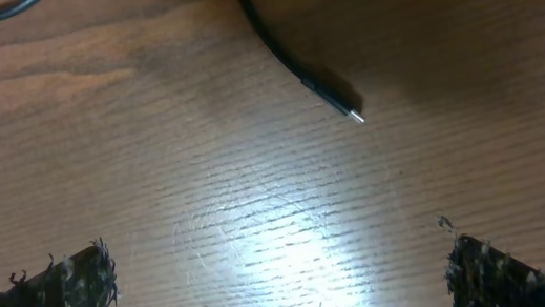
[request] For this photo, is the point at (167, 297) or the small metal plug at (341, 105) closer to the camera?
1) the point at (167, 297)
2) the small metal plug at (341, 105)
[reply] 2) the small metal plug at (341, 105)
[request] Let me know the depth of the point at (503, 75).
1) 5.7in
2) 2.8in
[reply] 1) 5.7in
[request] quick q: the point at (482, 205) under 10in from the cam?
1) No
2) Yes
[reply] 2) Yes
[request] Between the point at (207, 229) and the point at (512, 123), what's closest to the camera?
1) the point at (512, 123)
2) the point at (207, 229)
[reply] 1) the point at (512, 123)
[request] If I'm looking through this camera, how far away is the point at (477, 26)?
1) 5.6in
2) 2.8in
[reply] 1) 5.6in
[request] Could you work out the distance between the point at (503, 75) and the small metal plug at (341, 105)?
1) 4.6in
2) 2.7in
[reply] 2) 2.7in
